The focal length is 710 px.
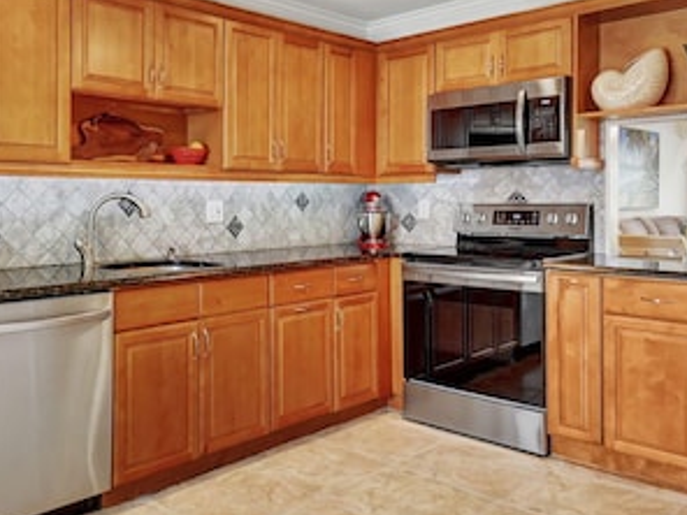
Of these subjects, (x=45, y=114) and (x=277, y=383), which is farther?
(x=277, y=383)

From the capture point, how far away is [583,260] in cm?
376

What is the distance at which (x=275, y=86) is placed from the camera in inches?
157

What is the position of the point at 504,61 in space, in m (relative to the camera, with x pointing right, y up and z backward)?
(0.86, 1.09, -4.05)

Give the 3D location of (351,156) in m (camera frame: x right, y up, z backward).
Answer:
(0.03, 0.64, -4.50)

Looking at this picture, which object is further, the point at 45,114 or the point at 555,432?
the point at 555,432

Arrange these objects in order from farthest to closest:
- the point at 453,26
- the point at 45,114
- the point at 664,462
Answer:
the point at 453,26 → the point at 664,462 → the point at 45,114

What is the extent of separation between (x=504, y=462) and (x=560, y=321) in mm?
742

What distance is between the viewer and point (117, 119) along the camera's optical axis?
344 centimetres

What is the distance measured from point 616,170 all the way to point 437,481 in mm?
1886

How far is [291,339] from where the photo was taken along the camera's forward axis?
3.67 m

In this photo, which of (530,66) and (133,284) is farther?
(530,66)

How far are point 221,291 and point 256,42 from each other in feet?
4.81

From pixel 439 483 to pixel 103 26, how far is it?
2564mm

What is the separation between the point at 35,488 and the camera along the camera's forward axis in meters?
2.58

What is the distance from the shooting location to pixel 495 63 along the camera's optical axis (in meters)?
4.08

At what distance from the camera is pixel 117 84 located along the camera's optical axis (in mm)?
3153

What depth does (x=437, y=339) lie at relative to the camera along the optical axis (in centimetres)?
407

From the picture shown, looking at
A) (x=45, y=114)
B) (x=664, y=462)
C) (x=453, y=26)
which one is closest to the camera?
(x=45, y=114)

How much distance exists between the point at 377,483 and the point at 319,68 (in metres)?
2.39

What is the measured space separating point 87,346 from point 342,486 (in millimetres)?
1308

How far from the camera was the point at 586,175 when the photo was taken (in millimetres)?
4109

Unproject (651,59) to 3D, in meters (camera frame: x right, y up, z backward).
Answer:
(1.48, 0.98, -3.70)
